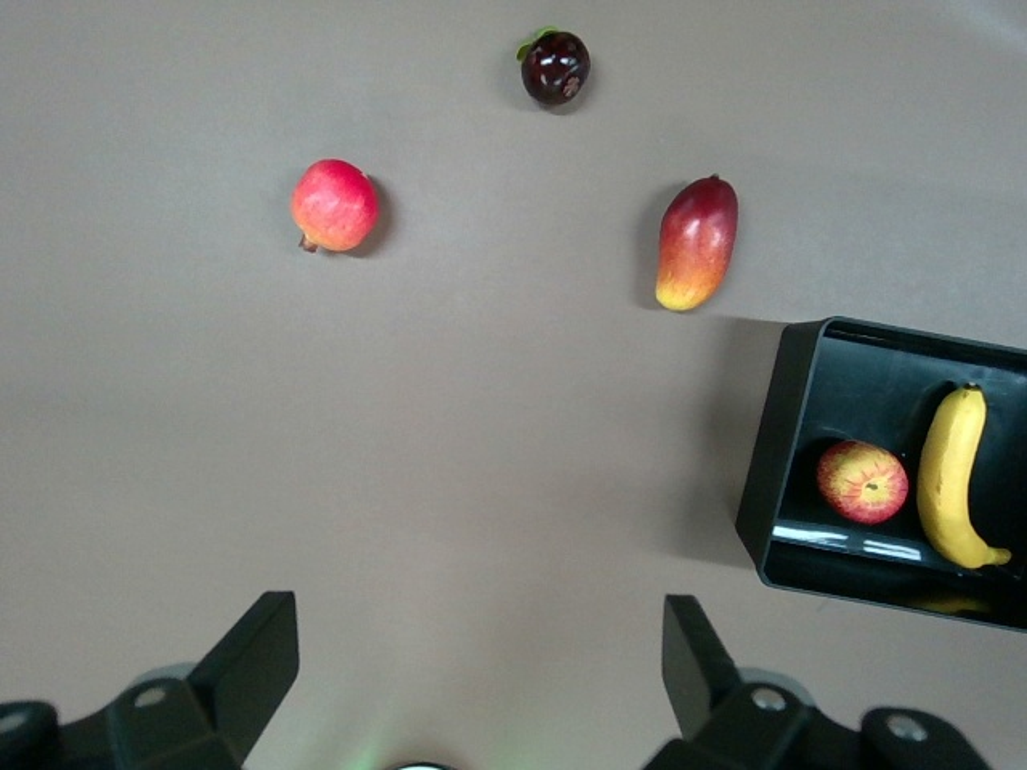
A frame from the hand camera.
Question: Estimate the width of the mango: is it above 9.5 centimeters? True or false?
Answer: false

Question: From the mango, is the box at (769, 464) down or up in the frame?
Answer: down

